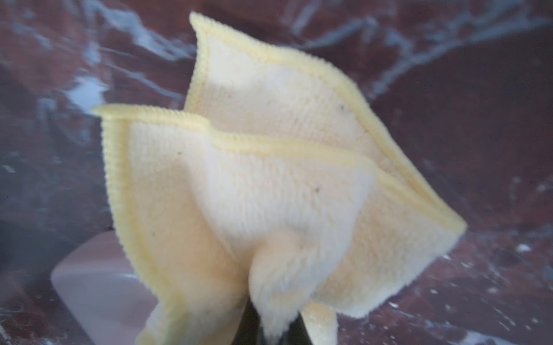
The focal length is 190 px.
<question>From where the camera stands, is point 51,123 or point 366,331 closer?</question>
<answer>point 51,123</answer>
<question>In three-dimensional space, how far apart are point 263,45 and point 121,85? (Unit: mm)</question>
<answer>66</answer>
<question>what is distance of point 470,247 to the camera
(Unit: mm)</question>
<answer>91</answer>
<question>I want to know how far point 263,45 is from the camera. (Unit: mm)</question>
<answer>72</answer>
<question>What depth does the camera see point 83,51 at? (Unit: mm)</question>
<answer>84</answer>
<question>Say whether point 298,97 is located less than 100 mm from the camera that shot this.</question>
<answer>Yes.</answer>
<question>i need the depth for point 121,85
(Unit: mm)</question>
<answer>87</answer>
